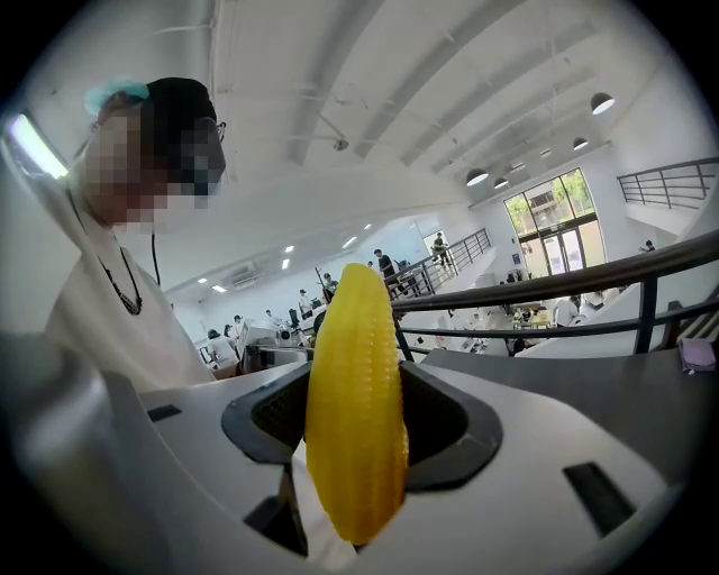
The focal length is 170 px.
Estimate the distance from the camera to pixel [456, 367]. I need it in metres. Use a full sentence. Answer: The photo places pixel [456, 367] at a depth of 0.627 m.
